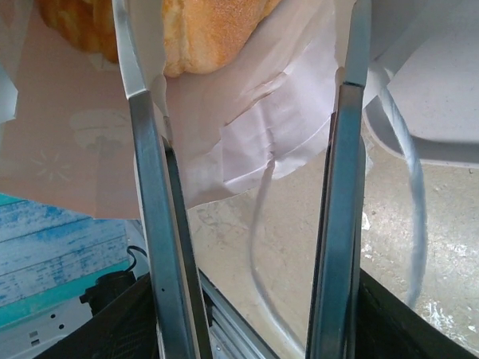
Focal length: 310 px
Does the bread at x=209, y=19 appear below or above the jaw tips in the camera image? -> The bread at x=209, y=19 appears above the jaw tips in the camera image.
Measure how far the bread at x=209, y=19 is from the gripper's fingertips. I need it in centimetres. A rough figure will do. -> 14 cm away.
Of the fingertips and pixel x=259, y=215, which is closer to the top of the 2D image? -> Pixel x=259, y=215 is closer to the top edge than the fingertips.
